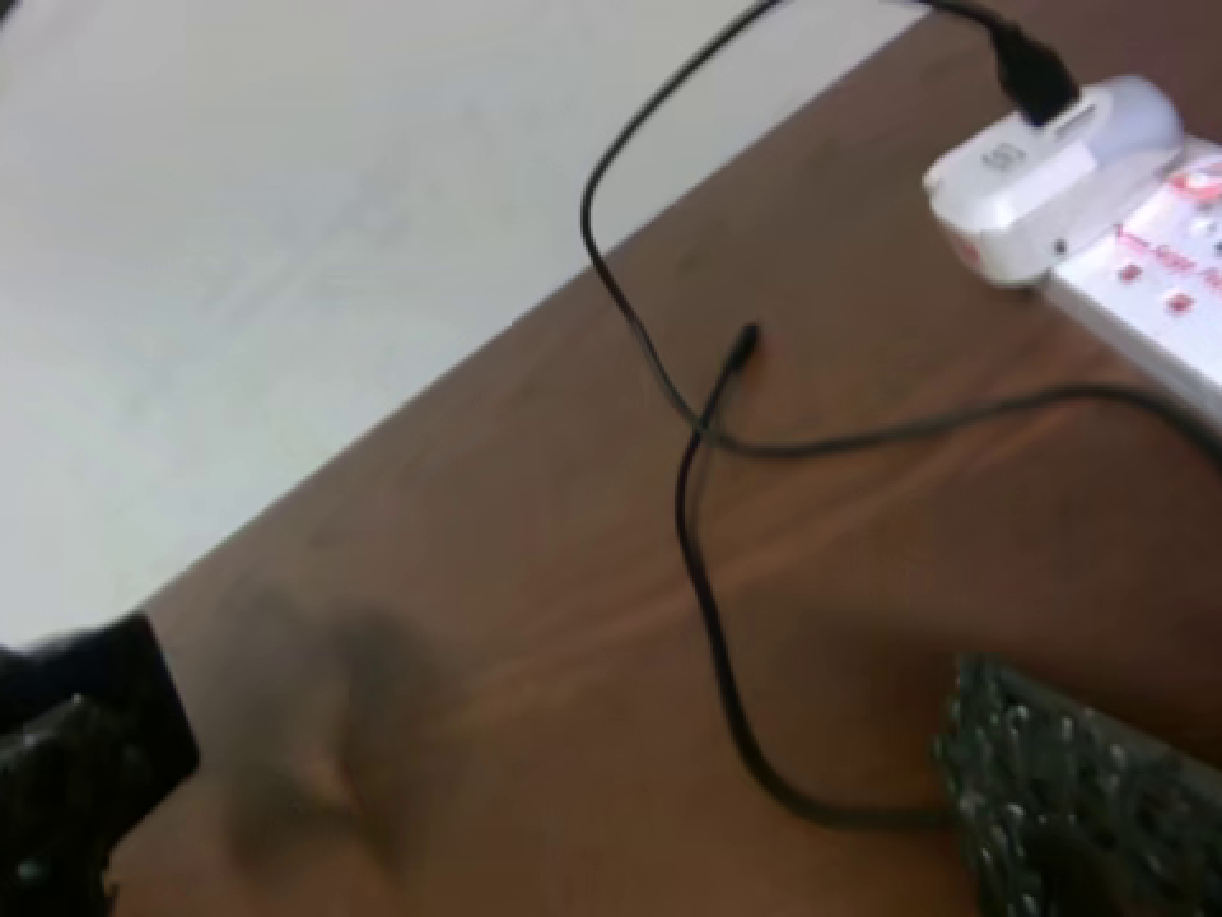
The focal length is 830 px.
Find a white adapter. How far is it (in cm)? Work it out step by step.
Location: (1034, 187)
Edge pixels: (1031, 124), (1100, 235)
Apparent size = sqrt((1100 - 1031)^2 + (235 - 124)^2) = 131 px
Physical size ≈ 4.2 cm
Depth = focal length * physical size / apparent size = 830 * 4.2 / 131 = 26.6 cm
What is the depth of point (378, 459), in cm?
64.1
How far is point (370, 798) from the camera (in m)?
0.379
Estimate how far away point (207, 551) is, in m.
0.758
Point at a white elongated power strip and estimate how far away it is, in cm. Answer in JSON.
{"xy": [1200, 284], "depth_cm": 23.2}
